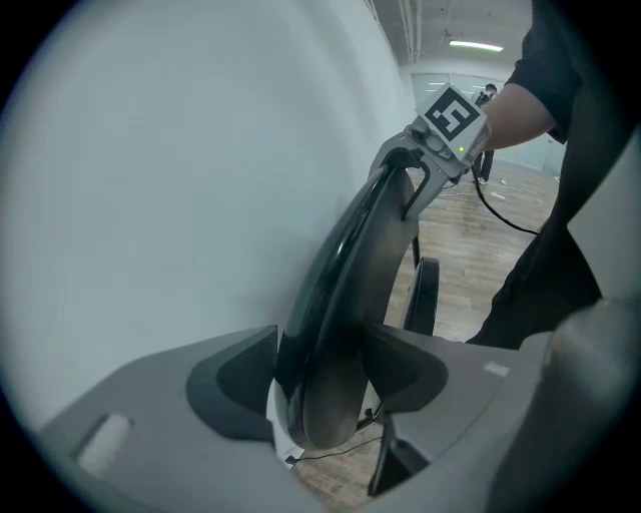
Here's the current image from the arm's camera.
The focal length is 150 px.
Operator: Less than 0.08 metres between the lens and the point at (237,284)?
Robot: Nope.
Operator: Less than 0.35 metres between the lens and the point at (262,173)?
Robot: Yep.
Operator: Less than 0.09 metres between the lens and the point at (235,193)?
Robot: Nope.
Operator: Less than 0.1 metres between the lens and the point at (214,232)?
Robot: Nope.
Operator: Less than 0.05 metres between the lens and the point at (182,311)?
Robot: Nope.
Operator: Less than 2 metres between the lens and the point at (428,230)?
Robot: Yep.
